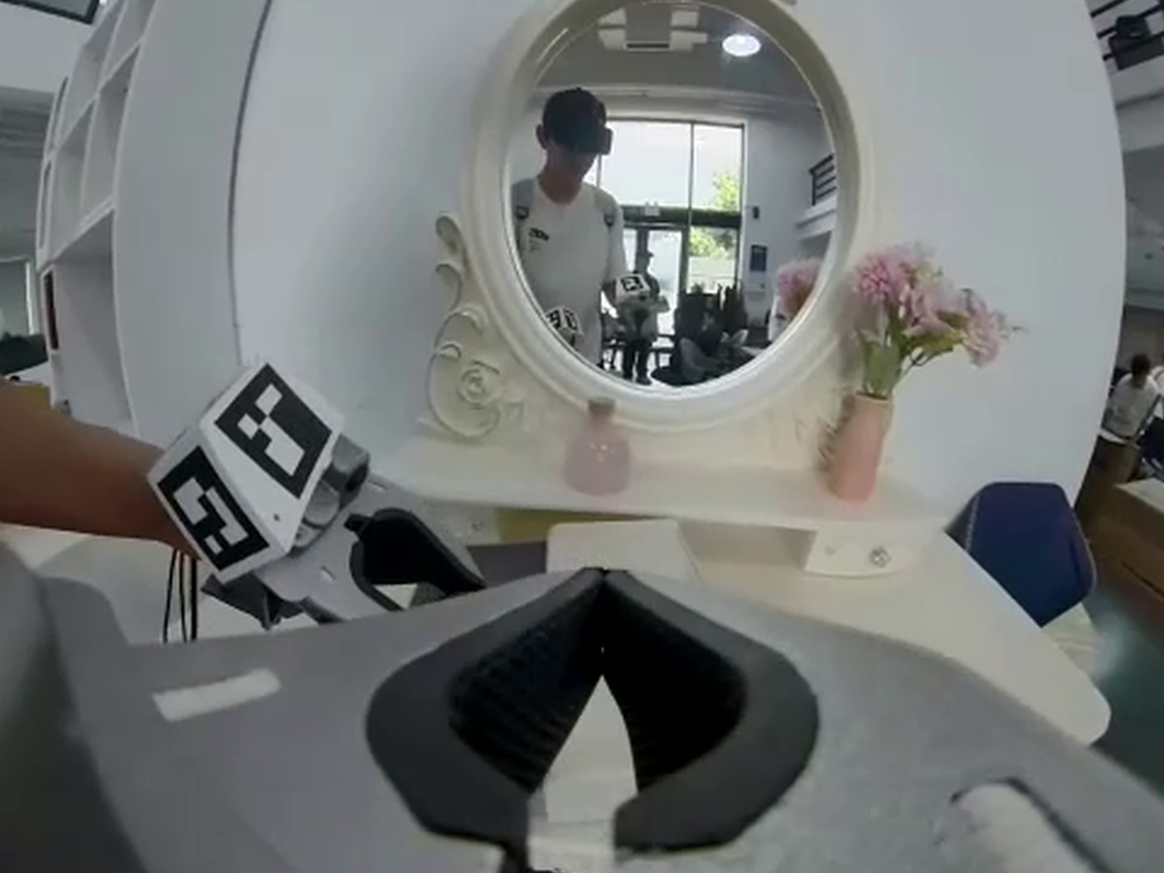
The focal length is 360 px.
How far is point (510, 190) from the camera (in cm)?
43.1
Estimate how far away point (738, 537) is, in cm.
45.9
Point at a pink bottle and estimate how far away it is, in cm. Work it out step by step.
Position in the image: (597, 444)
Edges: (570, 443), (630, 455)
Size in pixels = √((630 − 570)² + (455 − 443)²) = 61 px
Actual size ≈ 7.1 cm
Distance = focal length × actual size ÷ size in pixels = 360 × 7.1 ÷ 61 = 41.9 cm
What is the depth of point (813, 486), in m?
0.431
